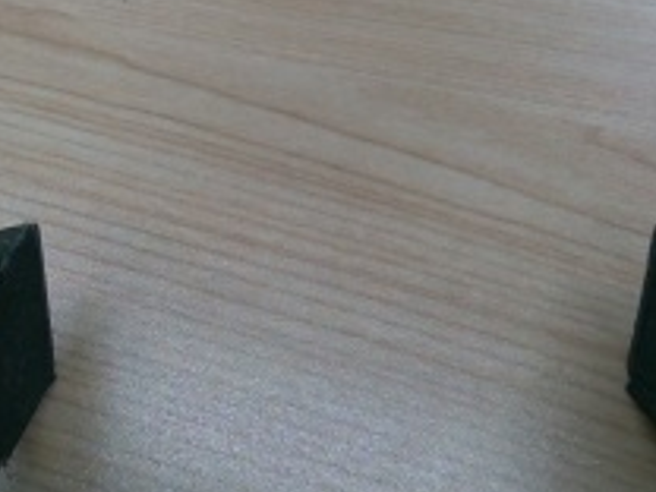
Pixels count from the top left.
Question: am i right that pixel (367, 165) is further from camera than pixel (651, 326)
(yes/no)
Answer: Yes.

Question: Is the camera closer to pixel (219, 373) than to pixel (285, 80)? (yes/no)
Answer: Yes.

Question: In this picture, how far from the camera is pixel (238, 156)?
Answer: 11.5 cm.

Question: Give me the range from the camera to pixel (553, 285).
Answer: 10.9 cm.

Question: Checking: how far is pixel (468, 408) from my camera right now?
Answer: 9.9 cm.

